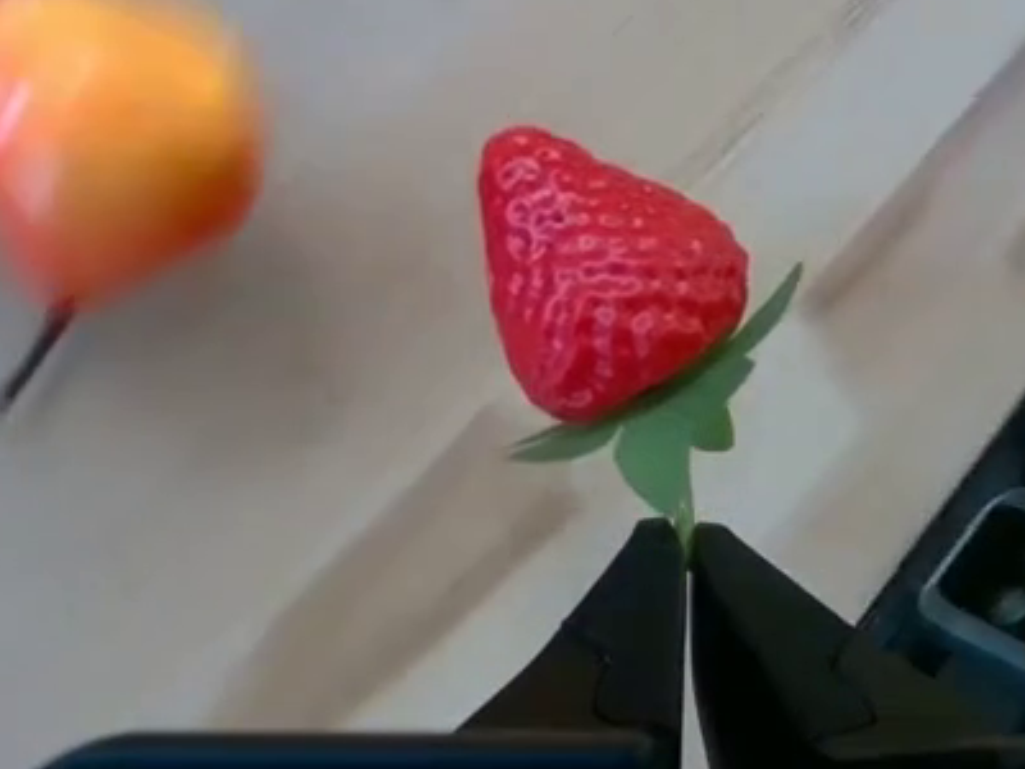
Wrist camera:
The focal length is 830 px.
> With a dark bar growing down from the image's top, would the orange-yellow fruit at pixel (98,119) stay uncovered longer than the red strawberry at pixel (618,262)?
no
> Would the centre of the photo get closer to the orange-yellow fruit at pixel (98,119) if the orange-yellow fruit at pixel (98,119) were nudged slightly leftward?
no
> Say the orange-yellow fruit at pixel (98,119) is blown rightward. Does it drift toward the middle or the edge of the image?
the middle
